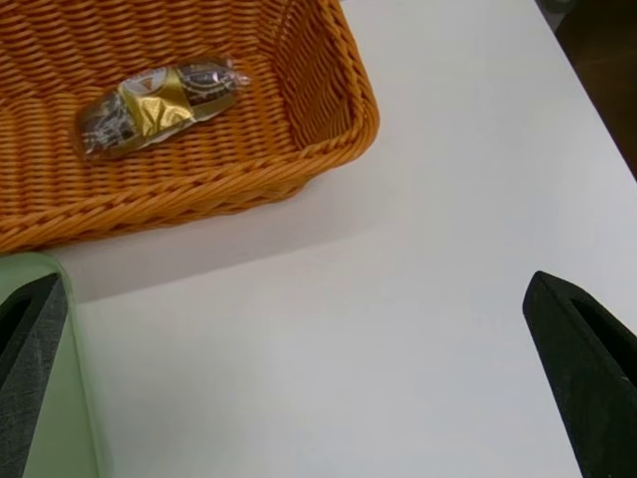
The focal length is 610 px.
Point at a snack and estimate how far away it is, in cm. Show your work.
Position in the image: (172, 97)
Edges: (77, 137), (236, 71)
Size in pixels = √((236 - 77)² + (137 - 71)²) = 172 px
Real size ≈ 12.1 cm
Depth = focal length · real size / size in pixels = 610 · 12.1 / 172 = 42.9 cm
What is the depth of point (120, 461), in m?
0.379
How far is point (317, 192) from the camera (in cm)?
44.2
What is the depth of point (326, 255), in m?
0.424
